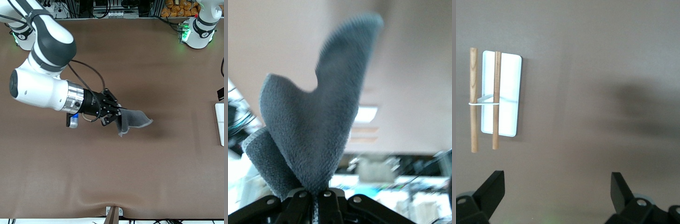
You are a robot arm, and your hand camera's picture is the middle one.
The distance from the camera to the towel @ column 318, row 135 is 134 millimeters.
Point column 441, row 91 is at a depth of 648 millimeters.
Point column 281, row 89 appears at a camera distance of 149 millimeters.
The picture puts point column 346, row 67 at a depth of 147 millimeters.
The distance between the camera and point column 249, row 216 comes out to 93 millimeters.
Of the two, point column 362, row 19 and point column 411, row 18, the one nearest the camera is point column 362, row 19.
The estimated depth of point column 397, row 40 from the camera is 479 millimeters.
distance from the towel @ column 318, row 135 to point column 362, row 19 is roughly 109 millimeters
